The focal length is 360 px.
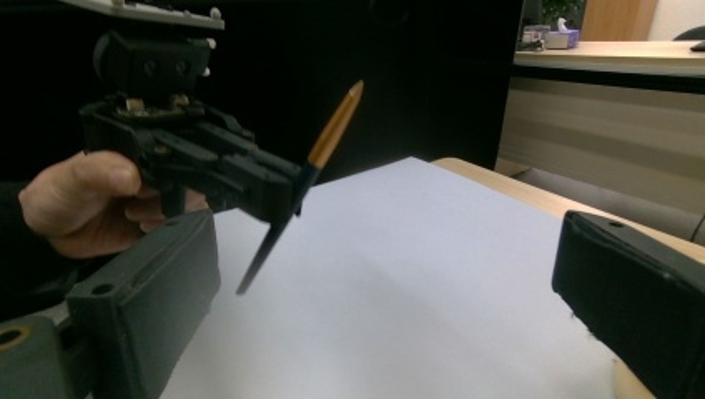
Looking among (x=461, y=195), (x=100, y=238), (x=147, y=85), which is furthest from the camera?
(x=461, y=195)

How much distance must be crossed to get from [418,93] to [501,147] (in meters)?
0.677

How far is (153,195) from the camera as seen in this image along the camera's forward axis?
21.1 centimetres

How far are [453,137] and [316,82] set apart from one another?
70.7cm

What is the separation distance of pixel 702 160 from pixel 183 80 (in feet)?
5.206

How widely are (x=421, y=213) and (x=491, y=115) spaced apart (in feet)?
3.392

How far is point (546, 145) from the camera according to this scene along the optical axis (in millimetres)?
1632

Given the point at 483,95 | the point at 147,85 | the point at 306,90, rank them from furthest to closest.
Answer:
the point at 483,95 → the point at 306,90 → the point at 147,85

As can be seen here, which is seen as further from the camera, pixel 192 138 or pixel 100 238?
pixel 100 238

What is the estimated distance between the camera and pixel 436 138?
1599 mm

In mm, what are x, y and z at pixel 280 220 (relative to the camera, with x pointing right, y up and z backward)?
(-34, -10, -169)

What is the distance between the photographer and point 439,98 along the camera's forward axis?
1.466 m

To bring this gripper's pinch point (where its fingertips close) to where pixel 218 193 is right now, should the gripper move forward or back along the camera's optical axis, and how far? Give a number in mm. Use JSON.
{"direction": "forward", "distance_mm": 63}

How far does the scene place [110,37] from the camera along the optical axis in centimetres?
18.3

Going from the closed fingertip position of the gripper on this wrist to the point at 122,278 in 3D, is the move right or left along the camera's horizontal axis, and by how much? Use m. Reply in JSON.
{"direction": "left", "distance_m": 0.044}

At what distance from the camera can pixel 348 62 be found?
1.163 m

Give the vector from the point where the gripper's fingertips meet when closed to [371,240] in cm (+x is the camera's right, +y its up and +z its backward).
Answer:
(1.6, -4.6, -34.5)

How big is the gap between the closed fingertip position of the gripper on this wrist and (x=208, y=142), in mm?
144

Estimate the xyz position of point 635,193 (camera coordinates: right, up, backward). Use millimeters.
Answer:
(1094, 19, -1381)

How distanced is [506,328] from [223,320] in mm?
261

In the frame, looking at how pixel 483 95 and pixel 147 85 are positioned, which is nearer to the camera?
pixel 147 85

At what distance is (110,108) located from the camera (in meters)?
0.196

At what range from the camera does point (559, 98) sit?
4.981 ft

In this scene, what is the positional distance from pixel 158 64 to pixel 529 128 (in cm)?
177.2

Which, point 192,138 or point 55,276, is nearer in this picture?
point 192,138

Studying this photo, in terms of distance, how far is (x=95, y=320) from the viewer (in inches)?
2.00

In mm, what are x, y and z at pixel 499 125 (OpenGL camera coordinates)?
(563, 279, -1375)
